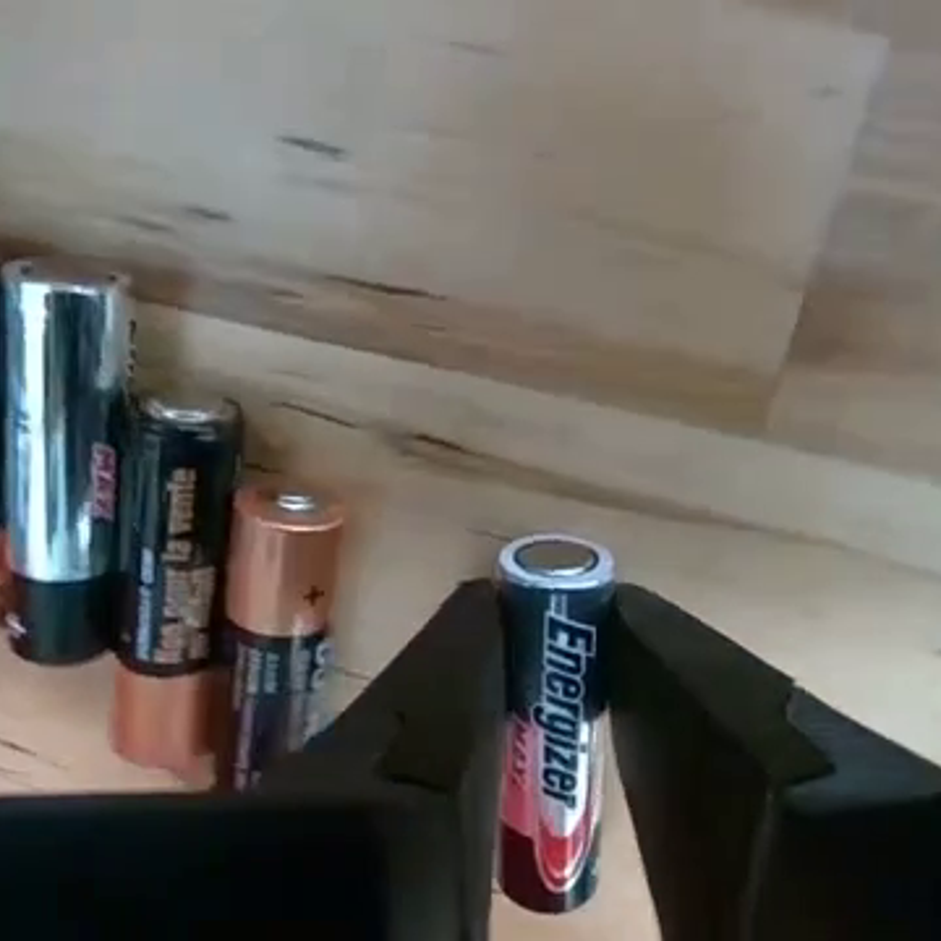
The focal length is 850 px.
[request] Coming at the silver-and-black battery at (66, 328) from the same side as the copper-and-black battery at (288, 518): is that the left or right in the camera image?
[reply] right
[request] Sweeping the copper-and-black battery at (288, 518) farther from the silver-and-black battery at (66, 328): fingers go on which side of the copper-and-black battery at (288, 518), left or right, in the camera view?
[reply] left
